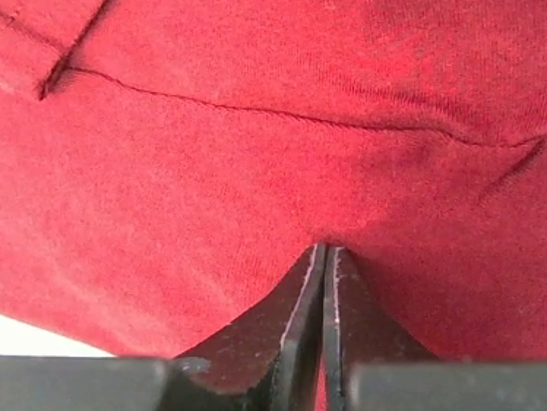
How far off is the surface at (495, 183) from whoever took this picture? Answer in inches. 4.4
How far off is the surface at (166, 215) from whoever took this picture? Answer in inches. 6.2
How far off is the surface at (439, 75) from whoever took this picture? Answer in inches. 4.3
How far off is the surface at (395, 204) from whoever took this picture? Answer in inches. 4.9
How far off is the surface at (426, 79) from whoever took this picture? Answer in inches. 4.4
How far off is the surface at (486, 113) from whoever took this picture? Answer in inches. 4.3
